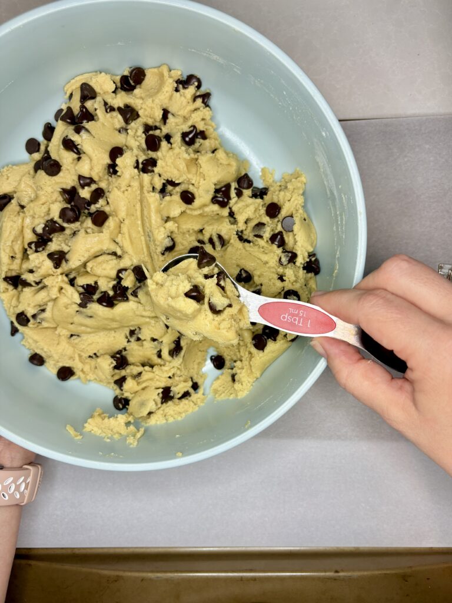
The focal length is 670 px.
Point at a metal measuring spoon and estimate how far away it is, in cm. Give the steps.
Pixel: (303, 318)
Edges: (168, 262), (406, 365)
Apparent size = √((406 − 168)² + (365 − 262)²) = 259 px
Real size ≈ 13.6 cm
Distance from the camera = focal length × real size / apparent size = 670 × 13.6 / 259 = 35.2 cm
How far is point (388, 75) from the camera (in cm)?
43.6
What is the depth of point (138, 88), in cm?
40.7
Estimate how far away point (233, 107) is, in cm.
42.8
